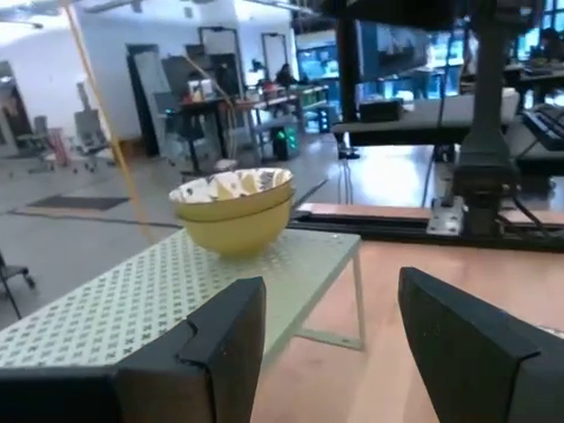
Q: Tell me how far into the scene the spot at (420,254) sits, measured from the camera.
A) 0.60 metres B) 2.50 metres C) 5.10 metres D) 1.23 metres
A: A
Q: Relative to the camera, is the spot at (200,134) farther off than the spot at (42,329)?
A) No B) Yes
A: B
Q: From where the camera is, is the spot at (202,183) the more distant one compared to the spot at (242,17)?
A) No B) Yes
A: A
Q: Distance between the spot at (200,134) and the spot at (213,103) please
A) 0.89 metres B) 0.20 metres C) 0.42 metres
A: C
Q: How far away does the spot at (94,121) sit from the point where this was shot?
A) 55.28 metres B) 25.35 metres C) 5.33 metres D) 11.62 metres
A: C
Q: Find the distance between the spot at (213,103) and the camera.
A) 5.48 metres B) 3.85 metres
A: B
Q: If I drew a straight line from the spot at (202,183) to the spot at (420,254), how long would it be?
A) 0.73 metres B) 0.38 metres
A: B
